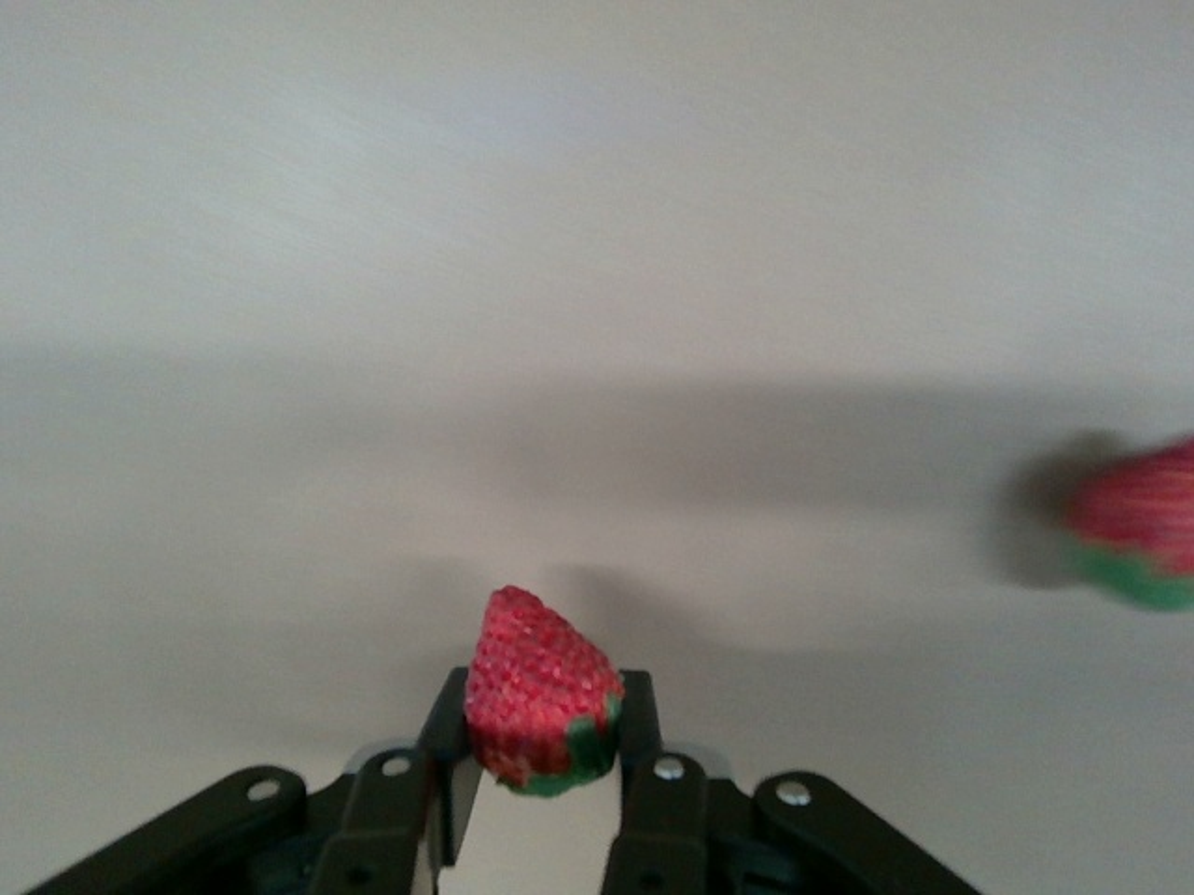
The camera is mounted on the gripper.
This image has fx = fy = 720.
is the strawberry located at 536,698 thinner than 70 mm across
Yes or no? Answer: yes
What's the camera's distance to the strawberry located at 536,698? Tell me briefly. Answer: Seen from the camera, the strawberry located at 536,698 lies at a depth of 13.1 cm.
